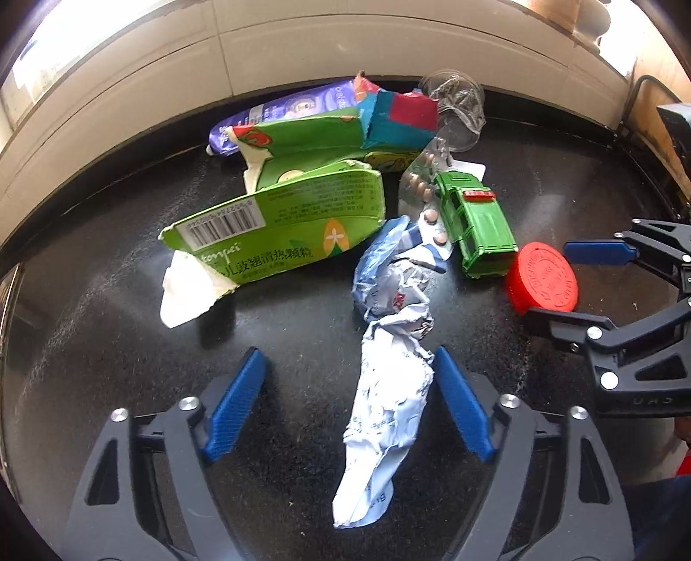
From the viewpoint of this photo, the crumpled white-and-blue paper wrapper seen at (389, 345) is 9.8 cm away.
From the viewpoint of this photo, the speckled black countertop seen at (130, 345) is 12.3 cm away.
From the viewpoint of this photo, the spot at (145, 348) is 12.3 cm away.
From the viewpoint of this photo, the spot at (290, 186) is 10.6 cm away.
